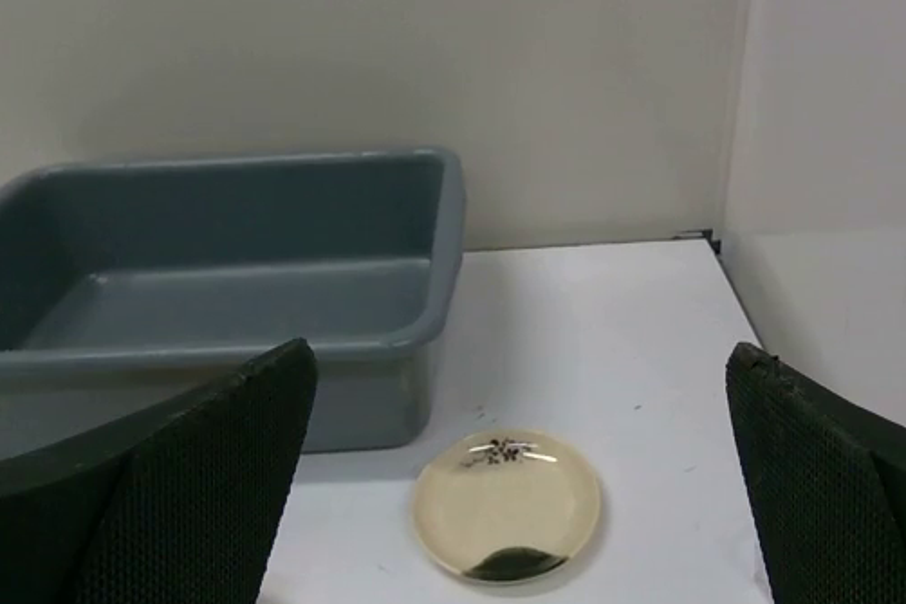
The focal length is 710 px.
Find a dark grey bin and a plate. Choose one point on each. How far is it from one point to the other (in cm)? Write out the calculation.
Dark grey bin: at (116, 283), depth ≈ 85.8 cm
Plate: at (508, 503), depth ≈ 57.4 cm
Difference across the image ≈ 52.3 cm
Depth difference = 85.8 - 57.4 = 28.4 cm
Total distance = √(difference across the image² + depth difference²) = √(52.3² + 28.4²) = 59.5 cm
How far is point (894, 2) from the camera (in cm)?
50.1
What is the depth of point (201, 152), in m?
0.838
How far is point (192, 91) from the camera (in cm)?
79.6
